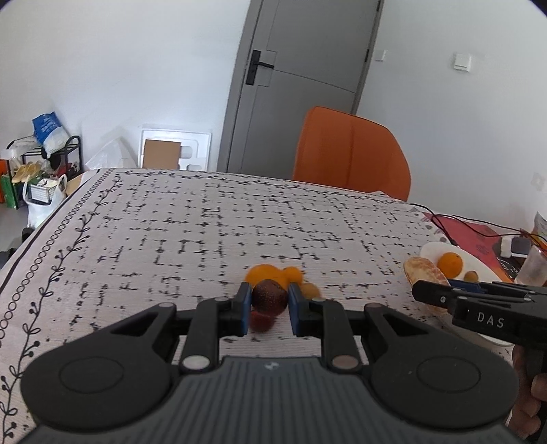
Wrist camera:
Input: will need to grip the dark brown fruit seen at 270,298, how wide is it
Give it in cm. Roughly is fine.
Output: 2 centimetres
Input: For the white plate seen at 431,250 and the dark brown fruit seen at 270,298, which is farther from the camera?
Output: the white plate
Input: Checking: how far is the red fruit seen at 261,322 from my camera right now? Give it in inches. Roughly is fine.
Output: 8 inches
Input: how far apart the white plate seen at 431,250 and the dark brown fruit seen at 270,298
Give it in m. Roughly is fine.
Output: 0.30 metres
